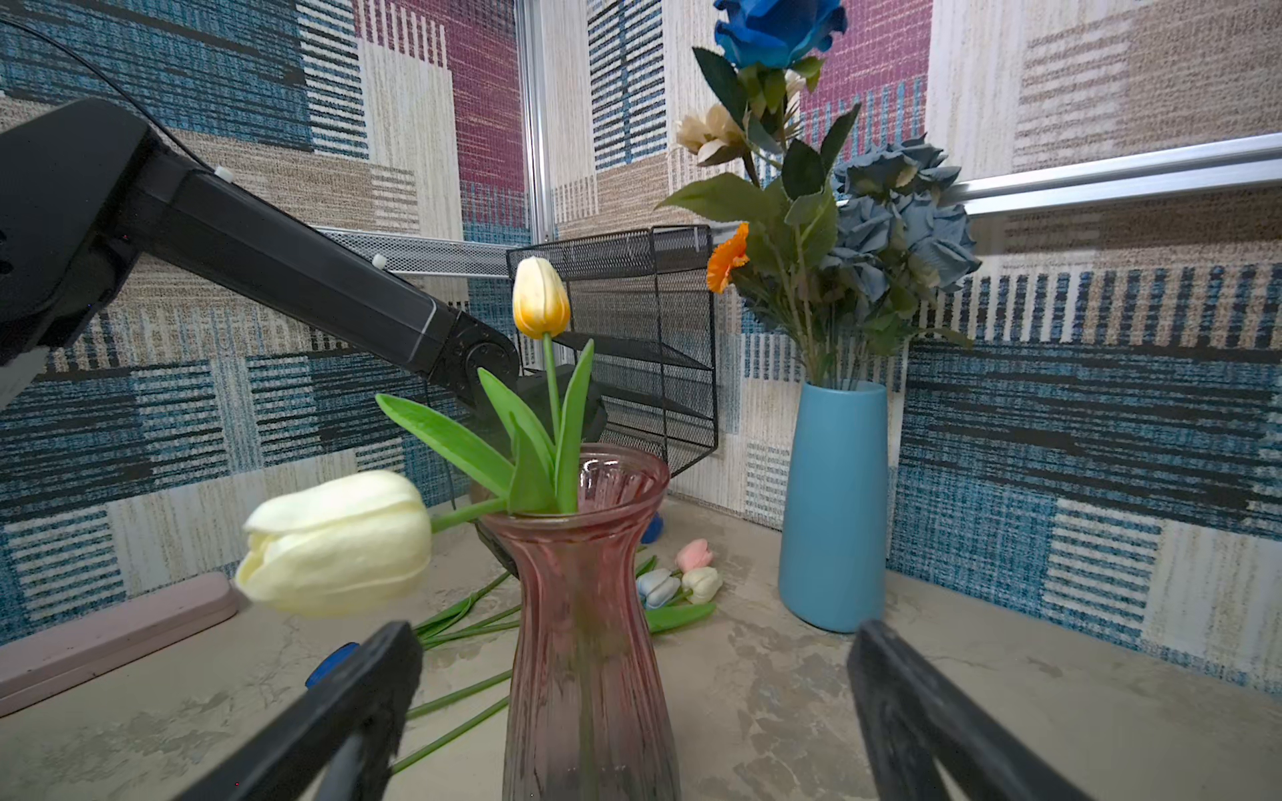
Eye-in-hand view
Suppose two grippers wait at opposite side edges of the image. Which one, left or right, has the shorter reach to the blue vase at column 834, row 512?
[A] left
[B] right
[B]
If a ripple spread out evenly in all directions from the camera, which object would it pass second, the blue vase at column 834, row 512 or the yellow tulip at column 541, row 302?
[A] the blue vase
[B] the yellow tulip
[A]
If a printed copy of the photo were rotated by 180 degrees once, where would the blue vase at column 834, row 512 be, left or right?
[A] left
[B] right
[A]
